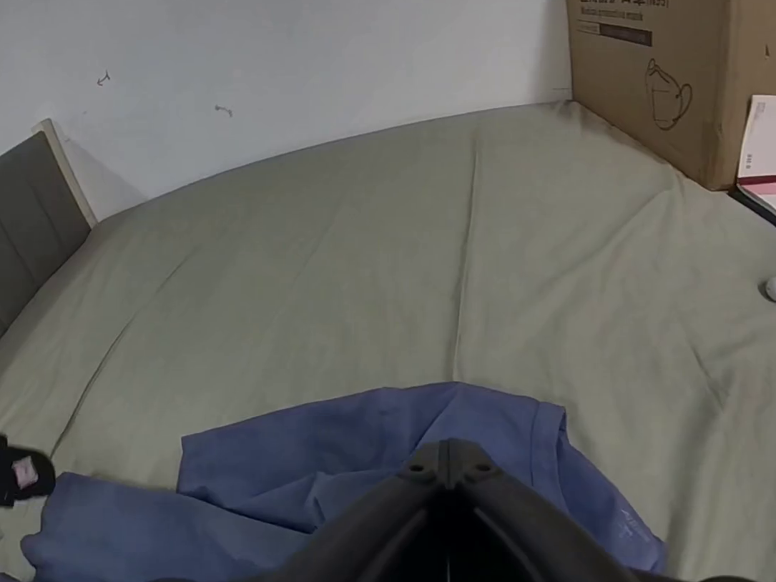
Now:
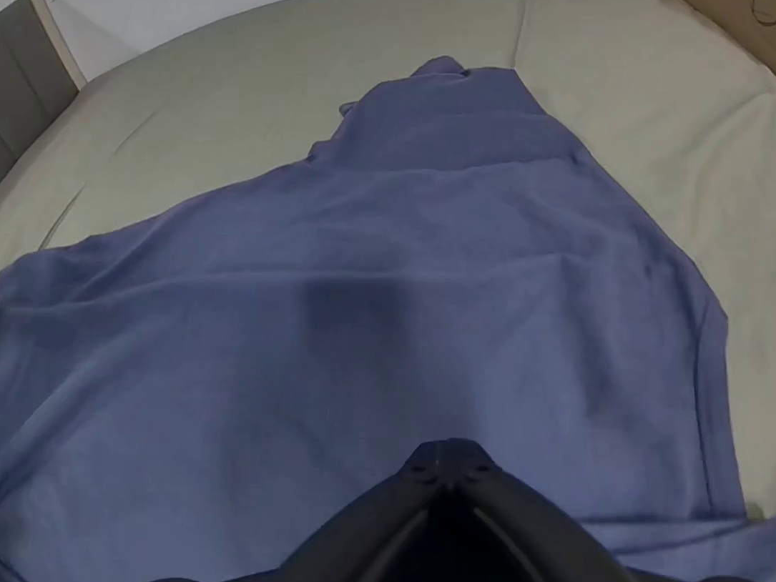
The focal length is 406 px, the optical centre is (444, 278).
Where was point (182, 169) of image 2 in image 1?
[228, 304]
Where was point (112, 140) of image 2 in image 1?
[148, 278]
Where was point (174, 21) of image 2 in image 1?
[177, 172]
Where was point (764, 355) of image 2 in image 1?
[659, 373]
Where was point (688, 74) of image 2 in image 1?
[601, 190]
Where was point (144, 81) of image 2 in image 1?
[163, 227]
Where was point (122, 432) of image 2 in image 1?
[220, 486]
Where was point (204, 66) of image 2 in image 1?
[220, 217]
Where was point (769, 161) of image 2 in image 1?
[663, 244]
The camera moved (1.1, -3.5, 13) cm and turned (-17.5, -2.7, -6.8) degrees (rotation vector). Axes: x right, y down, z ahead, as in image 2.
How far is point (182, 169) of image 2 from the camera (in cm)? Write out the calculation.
Match in image 1: (228, 304)
Lens distortion: too large to triangulate
Depth ~ 33.9 cm
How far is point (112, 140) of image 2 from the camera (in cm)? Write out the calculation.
Match in image 1: (148, 278)
Lens distortion: too large to triangulate
Depth ~ 43.1 cm
